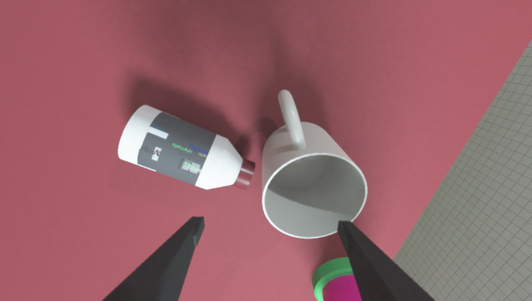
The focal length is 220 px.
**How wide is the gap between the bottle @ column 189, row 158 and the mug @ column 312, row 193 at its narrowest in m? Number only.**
0.007

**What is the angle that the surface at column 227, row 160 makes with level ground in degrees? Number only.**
53

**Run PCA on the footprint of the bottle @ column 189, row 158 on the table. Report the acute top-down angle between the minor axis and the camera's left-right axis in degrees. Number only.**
59

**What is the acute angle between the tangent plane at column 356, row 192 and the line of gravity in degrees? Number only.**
1

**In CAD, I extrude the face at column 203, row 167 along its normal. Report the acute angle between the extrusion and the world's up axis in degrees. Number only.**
15

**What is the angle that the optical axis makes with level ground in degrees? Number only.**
64

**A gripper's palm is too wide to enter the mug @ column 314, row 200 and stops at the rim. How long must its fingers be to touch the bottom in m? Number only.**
0.072

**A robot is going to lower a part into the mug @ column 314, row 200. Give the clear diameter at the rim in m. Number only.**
0.081

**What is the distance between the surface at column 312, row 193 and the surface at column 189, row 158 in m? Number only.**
0.136

